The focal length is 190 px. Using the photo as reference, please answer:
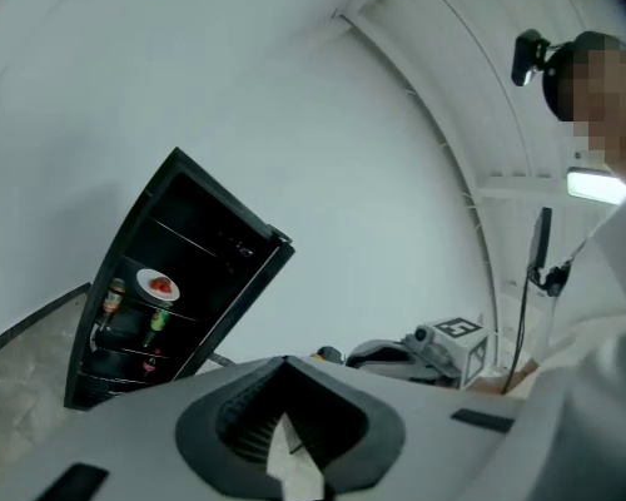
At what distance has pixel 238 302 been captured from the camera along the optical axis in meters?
0.52

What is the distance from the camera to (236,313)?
1.719 ft

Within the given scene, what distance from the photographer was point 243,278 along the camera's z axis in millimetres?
536

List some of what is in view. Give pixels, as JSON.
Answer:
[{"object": "plate", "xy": [157, 286]}]

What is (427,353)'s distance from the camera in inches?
7.86

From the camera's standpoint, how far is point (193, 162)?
0.33 m

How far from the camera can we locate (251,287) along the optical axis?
20.81 inches
